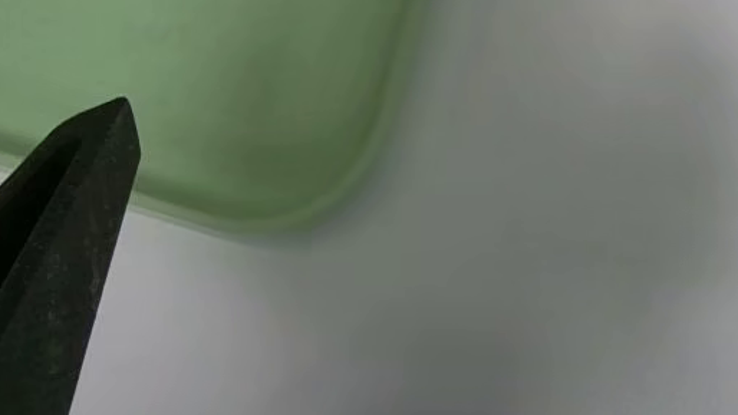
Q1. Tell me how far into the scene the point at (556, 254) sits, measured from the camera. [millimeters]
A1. 211 millimetres

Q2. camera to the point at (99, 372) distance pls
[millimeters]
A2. 236 millimetres

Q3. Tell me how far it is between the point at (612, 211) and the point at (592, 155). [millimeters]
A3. 14 millimetres

